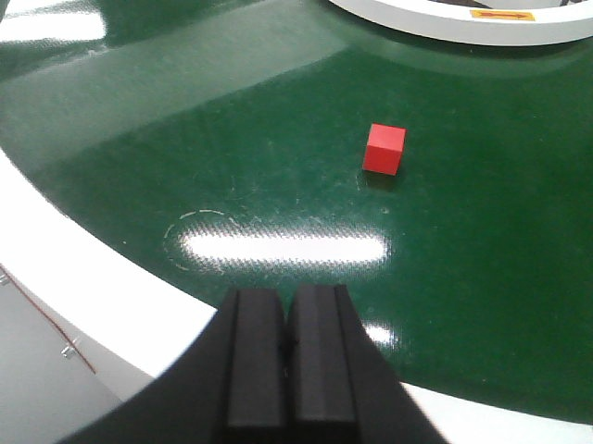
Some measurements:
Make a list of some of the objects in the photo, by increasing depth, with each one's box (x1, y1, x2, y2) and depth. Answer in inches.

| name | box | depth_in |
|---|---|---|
| white ring-shaped object | [0, 148, 593, 444] | 12.6 |
| red cube | [362, 123, 407, 176] | 17.7 |
| white ring-shaped object | [330, 0, 593, 46] | 24.2 |

